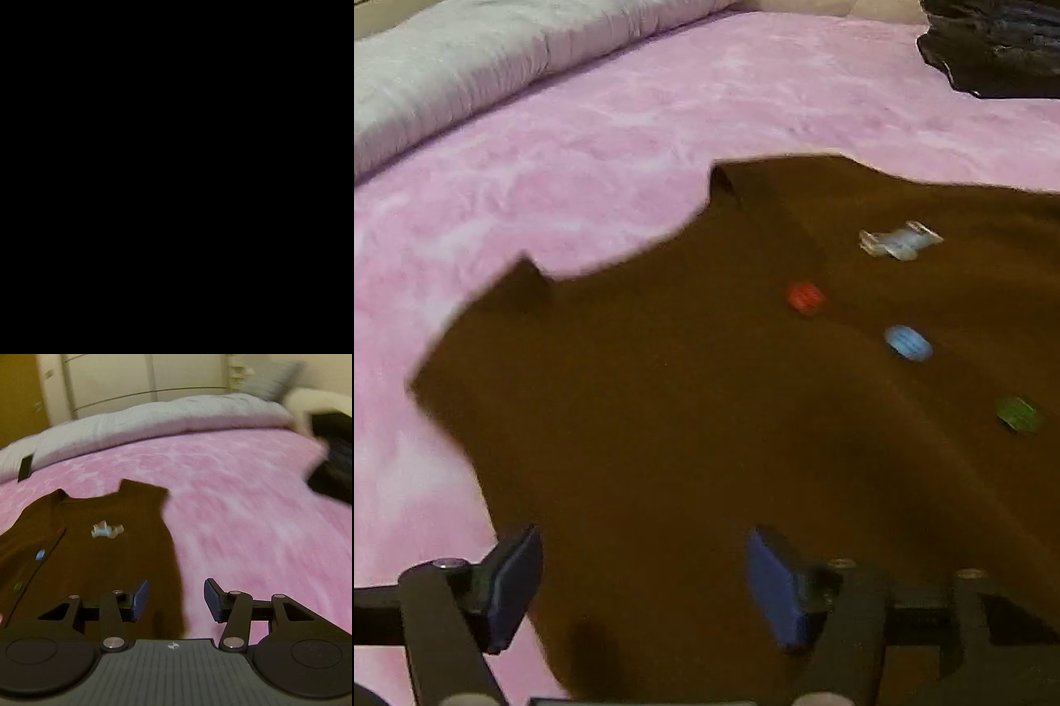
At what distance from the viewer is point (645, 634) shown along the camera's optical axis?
18.6 cm

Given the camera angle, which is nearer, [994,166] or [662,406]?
[662,406]

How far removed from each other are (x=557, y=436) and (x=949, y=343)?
196 mm

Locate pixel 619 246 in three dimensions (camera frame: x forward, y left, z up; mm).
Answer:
(440, 64, 79)

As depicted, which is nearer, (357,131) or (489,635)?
(489,635)

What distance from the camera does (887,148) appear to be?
533 millimetres

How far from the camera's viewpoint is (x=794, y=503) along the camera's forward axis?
22.4cm

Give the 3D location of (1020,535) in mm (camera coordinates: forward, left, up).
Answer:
(191, -115, -64)

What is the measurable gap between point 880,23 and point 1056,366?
95.2 centimetres

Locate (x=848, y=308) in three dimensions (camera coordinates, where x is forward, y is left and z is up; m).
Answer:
(0.319, -0.077, 0.025)

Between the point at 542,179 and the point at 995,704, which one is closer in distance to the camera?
the point at 995,704

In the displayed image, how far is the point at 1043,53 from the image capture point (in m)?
0.61

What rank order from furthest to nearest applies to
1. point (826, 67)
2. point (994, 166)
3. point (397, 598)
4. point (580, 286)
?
point (826, 67)
point (994, 166)
point (580, 286)
point (397, 598)

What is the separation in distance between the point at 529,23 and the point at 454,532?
2.747 ft

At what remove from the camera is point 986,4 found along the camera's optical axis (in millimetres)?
600

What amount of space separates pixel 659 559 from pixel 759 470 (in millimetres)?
56

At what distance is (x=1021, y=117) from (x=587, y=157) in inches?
19.10

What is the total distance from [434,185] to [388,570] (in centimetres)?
47.6

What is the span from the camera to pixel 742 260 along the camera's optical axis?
1.255ft

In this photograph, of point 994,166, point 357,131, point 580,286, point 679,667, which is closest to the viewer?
point 679,667

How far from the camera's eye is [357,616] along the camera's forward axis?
0.249 ft

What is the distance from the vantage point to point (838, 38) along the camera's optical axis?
904 mm

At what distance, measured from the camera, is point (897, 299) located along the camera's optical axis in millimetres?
316
